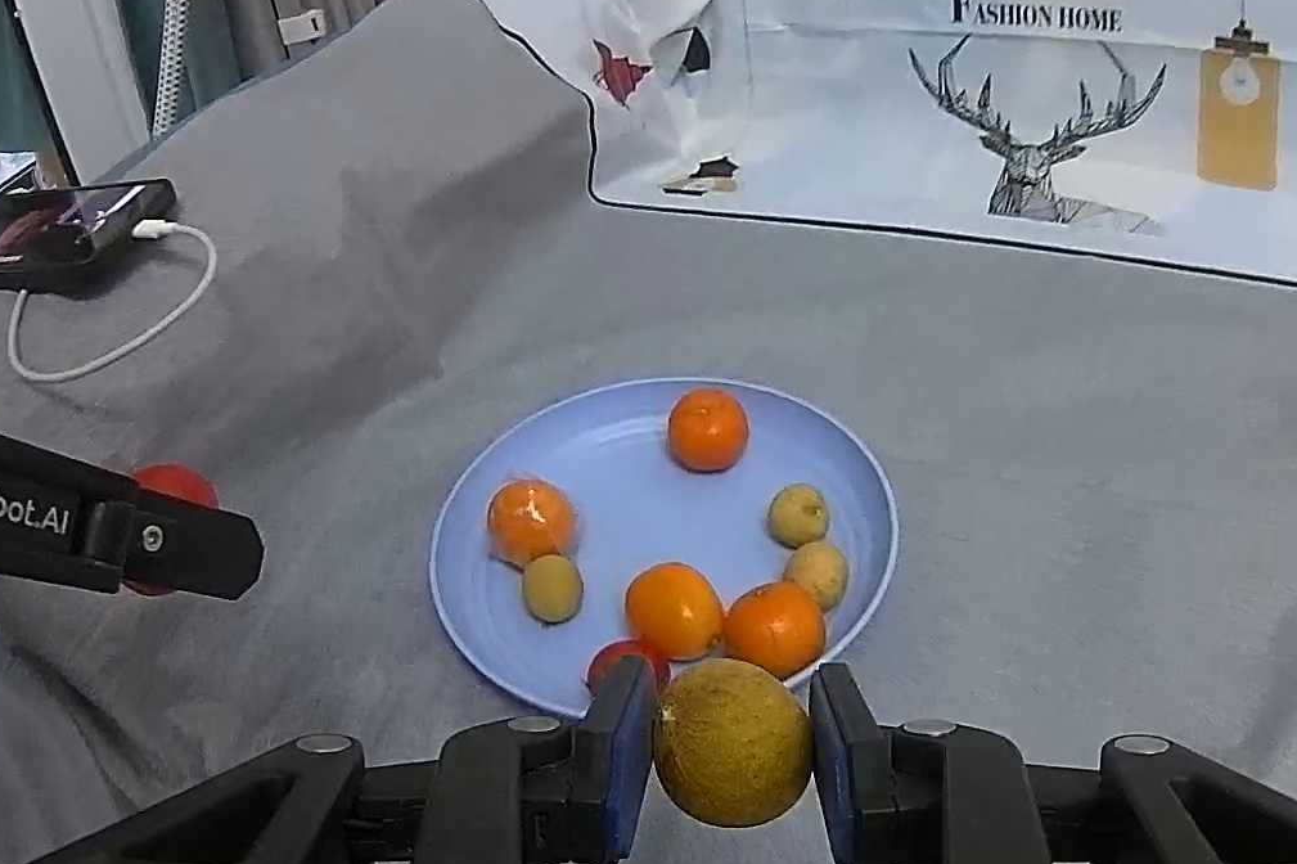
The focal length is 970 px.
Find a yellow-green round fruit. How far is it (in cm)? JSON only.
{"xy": [732, 747], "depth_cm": 12.1}
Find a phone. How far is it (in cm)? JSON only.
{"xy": [32, 235], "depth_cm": 36.1}
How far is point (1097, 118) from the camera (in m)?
0.647
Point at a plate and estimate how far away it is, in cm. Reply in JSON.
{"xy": [597, 445], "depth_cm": 46.5}
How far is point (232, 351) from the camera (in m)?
0.392
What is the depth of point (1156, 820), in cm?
7.5
